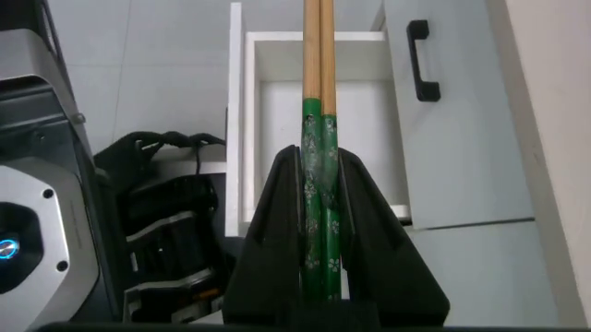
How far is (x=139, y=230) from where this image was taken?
2.407 ft

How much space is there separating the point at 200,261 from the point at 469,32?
703 millimetres

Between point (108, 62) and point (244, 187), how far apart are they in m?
0.951

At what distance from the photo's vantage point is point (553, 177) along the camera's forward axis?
184 millimetres

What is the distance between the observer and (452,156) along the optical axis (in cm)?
30.1

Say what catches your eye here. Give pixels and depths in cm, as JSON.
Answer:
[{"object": "chopsticks", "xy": [318, 83], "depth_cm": 11.8}]

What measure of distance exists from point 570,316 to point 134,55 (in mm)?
1266

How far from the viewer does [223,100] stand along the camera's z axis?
1026 millimetres

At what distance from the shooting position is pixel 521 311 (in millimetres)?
219

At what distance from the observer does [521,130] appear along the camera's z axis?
0.199 m

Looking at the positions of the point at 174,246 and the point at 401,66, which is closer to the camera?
the point at 401,66

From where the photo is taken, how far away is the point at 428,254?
0.366 meters

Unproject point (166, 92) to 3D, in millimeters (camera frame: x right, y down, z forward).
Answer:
(-445, -254, 1041)

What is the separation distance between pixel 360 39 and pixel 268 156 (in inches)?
10.78

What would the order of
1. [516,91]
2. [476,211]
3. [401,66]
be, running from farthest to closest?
[401,66], [476,211], [516,91]

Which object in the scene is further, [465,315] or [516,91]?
[465,315]

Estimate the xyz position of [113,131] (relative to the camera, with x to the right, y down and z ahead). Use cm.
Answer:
(-61.6, -11.6, 101.1)

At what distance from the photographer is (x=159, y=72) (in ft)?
3.477
